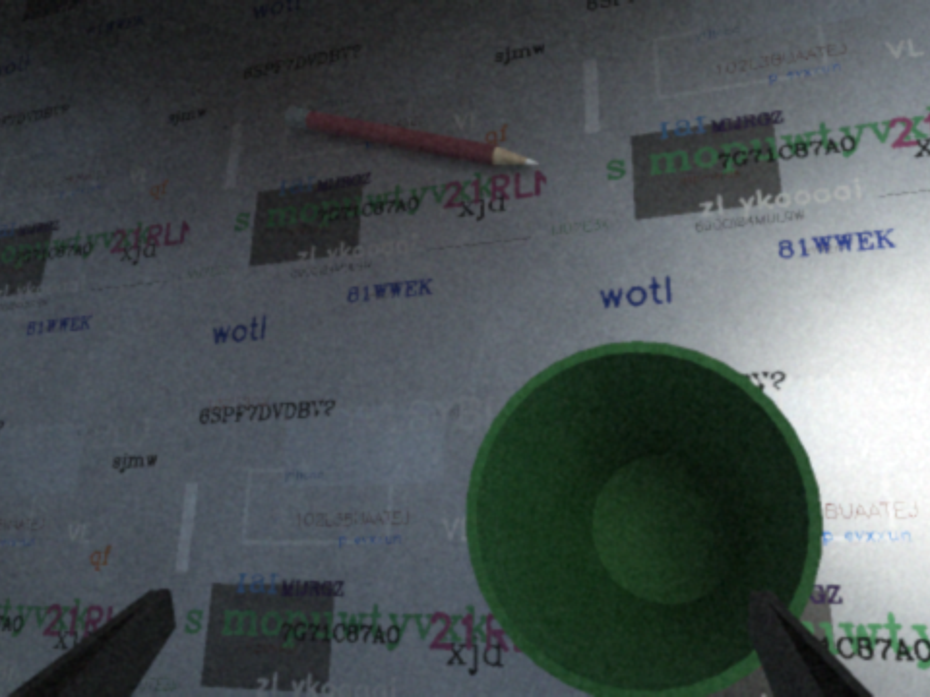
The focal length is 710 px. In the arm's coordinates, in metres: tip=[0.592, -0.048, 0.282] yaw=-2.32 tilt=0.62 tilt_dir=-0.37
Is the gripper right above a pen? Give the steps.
Pen: at (403, 138)
Where the gripper would land if lowered vertically: (626, 576)
Gap right in the picture ~ -0.100 m
Gap up in the picture ~ 0.203 m
Picture right, in the arm's axes = (cos(yaw), sin(yaw)) = (cos(-2.32), sin(-2.32)) = (-0.681, -0.732)
Picture up, in the arm's axes = (-sin(yaw), cos(yaw)) = (0.732, -0.681)
Move = gap right * picture right + gap up * picture up = -0.100 * (-0.681, -0.732) + 0.203 * (0.732, -0.681) = (0.217, -0.065) m
Goal = tip + move = (0.592, -0.048) + (0.217, -0.065) = (0.809, -0.113) m
Length of the move = sqrt(0.217**2 + (-0.065)**2) = 0.227 m
Lined up (within 0.02 m)? 0.227 >= 0.02, so no
